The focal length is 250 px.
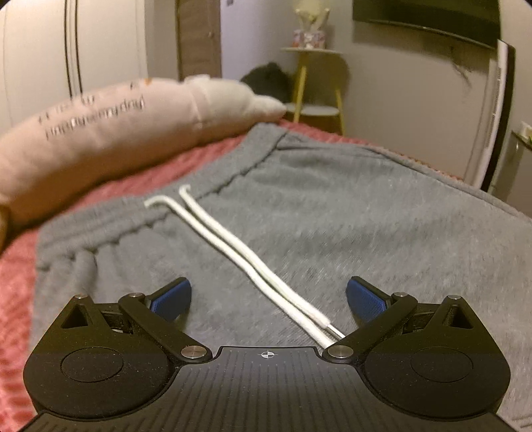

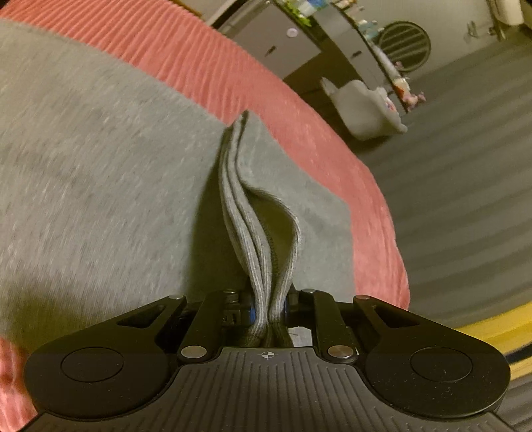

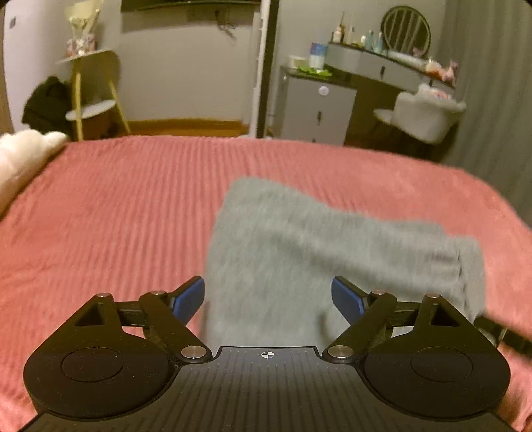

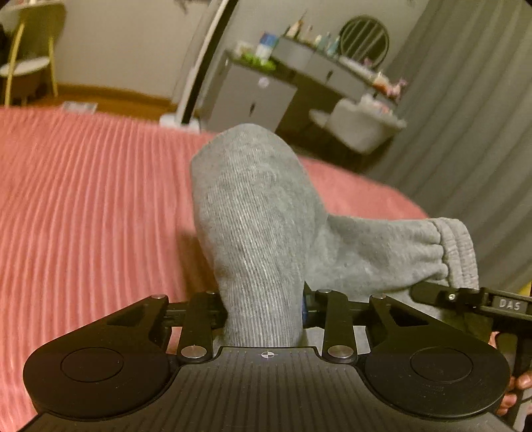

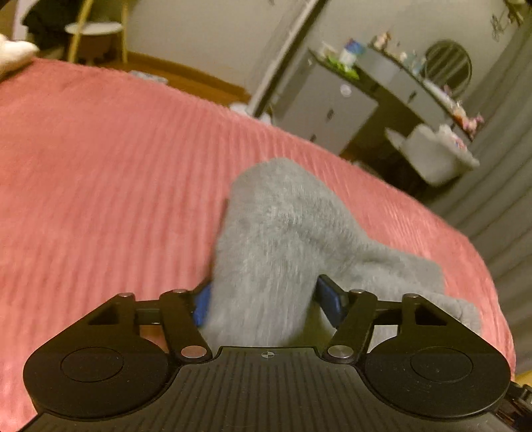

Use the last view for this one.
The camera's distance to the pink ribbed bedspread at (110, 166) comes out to 19.6 cm.
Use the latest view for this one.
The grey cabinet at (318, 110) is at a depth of 121.0 cm.
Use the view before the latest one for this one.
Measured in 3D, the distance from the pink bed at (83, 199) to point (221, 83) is 119.1 cm.
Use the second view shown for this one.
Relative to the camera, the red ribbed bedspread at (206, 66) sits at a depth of 31.3 cm.
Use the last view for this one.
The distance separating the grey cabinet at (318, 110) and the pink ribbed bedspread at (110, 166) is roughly 121.0 cm.
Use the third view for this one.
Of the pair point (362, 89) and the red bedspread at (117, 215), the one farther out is point (362, 89).
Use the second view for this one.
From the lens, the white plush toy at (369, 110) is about 121.1 cm away.
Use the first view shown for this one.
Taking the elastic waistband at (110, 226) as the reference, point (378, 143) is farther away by 148.8 cm.
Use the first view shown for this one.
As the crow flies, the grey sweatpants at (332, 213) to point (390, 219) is 5.0 cm.
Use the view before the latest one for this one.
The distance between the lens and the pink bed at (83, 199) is 23.2 cm.
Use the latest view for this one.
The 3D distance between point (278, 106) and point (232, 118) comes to 114.4 cm.
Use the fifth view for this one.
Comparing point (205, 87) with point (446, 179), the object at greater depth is point (205, 87).
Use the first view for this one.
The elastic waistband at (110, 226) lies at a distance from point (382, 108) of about 179.2 cm.
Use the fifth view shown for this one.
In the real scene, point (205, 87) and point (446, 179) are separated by 160.7 cm, point to point.
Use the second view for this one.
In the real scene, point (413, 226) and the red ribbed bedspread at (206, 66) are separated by 129.5 cm, point to point.
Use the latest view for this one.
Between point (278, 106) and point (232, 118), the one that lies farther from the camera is point (278, 106).
